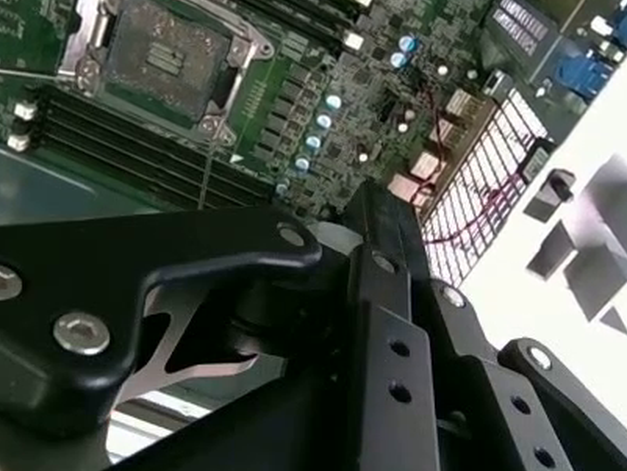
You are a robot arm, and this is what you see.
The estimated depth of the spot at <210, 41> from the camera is 13 in.
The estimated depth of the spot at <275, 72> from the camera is 13 in.
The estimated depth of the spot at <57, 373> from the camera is 3 in.
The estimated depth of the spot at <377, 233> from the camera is 5 in.
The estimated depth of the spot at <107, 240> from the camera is 4 in.
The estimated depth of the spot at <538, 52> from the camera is 9 in.
